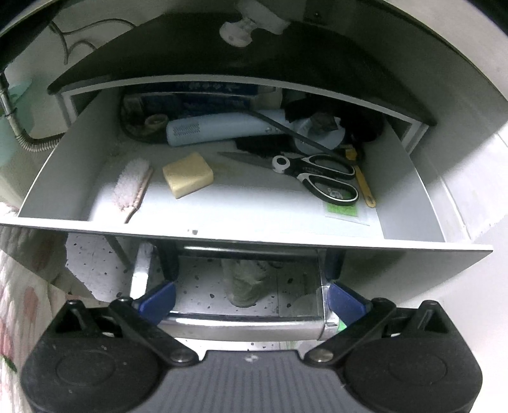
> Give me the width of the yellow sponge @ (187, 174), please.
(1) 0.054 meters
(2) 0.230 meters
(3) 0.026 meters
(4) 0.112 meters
1
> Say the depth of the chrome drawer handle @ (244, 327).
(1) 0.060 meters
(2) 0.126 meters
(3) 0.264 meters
2
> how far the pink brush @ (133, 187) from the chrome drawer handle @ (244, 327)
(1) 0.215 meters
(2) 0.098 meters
1
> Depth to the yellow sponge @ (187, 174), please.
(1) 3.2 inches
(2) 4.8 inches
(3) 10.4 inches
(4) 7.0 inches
3
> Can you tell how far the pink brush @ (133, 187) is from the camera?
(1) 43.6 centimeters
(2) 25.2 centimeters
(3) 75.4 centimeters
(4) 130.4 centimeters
2
